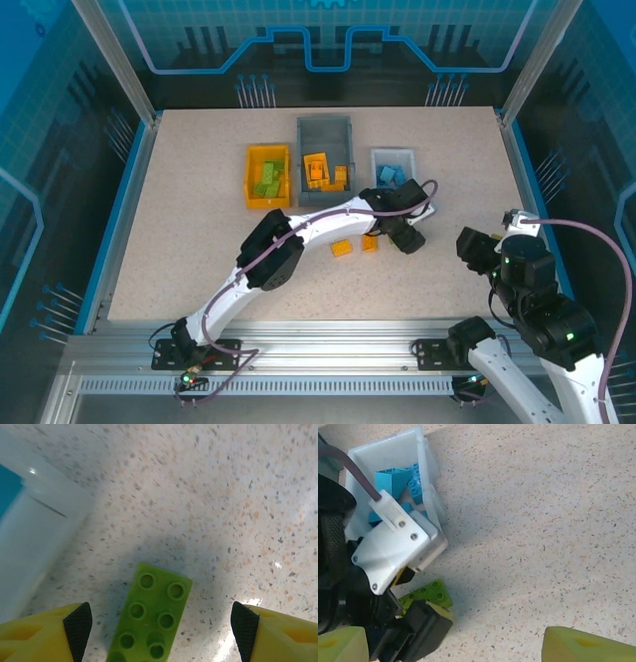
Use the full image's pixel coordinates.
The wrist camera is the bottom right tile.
1. How far is the white bin at 391,444 from my fingertips? Tell me briefly.
The distance from the fingertips to the white bin at 391,444 is 0.425 meters.
